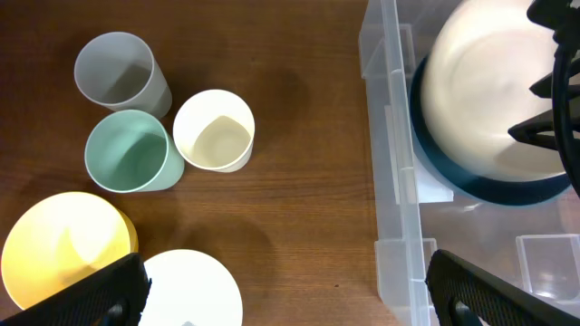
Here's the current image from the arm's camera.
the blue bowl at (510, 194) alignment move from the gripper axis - Right by 23.6 centimetres and down by 9.5 centimetres.
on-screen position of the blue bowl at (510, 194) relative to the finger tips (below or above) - Above.
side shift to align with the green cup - Left by 17.9 centimetres.
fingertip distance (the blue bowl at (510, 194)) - 32.2 centimetres.
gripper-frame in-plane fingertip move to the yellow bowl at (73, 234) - Left by 24.4 centimetres and down by 14.3 centimetres.
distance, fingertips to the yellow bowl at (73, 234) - 33.9 centimetres.
